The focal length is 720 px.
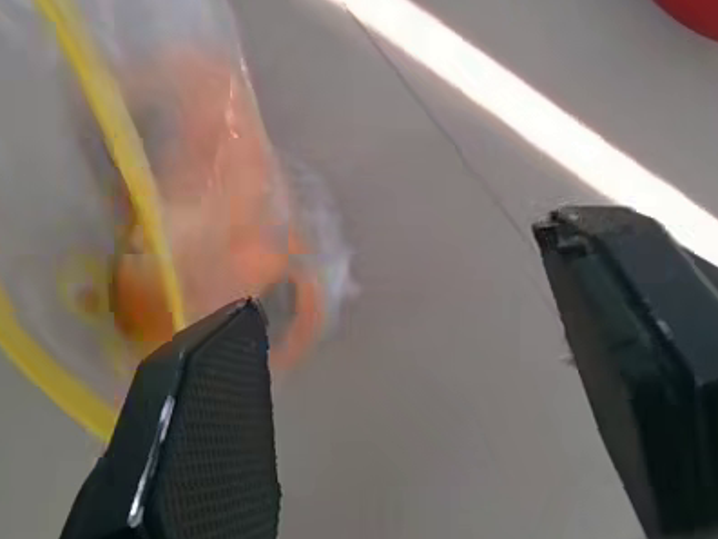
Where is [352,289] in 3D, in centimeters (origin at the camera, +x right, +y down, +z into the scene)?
(-0.2, 0.7, 25.7)

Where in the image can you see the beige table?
(490, 244)

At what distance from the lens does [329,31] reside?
1.047 ft

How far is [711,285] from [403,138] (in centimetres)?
24.9

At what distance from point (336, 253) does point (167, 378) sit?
0.190m

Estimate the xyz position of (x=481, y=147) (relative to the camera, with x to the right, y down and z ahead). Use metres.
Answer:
(0.055, -0.055, 0.320)

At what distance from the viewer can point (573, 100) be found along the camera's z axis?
34.8cm

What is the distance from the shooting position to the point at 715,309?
6.5 centimetres

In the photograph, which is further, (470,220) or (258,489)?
(470,220)

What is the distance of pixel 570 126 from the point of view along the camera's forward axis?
1.122 feet

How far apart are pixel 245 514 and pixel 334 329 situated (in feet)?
0.526

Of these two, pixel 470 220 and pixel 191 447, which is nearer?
pixel 191 447

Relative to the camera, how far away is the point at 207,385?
0.261 feet

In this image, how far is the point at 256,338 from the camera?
100mm

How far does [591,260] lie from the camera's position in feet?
0.246

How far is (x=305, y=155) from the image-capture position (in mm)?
286

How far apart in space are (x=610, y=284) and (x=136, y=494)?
48 mm
